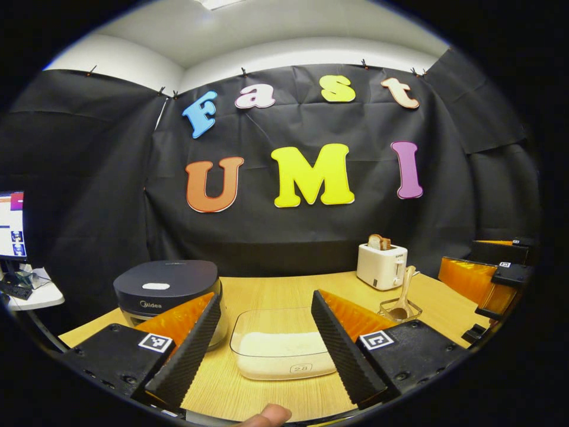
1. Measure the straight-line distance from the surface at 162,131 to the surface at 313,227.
~1106 mm
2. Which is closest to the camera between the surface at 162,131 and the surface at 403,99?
The surface at 403,99 is nearer the lens.
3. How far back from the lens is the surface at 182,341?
Looks like 64 mm.
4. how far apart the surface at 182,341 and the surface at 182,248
I'd say 925 mm.
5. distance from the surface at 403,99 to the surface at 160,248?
Looks like 1591 mm.
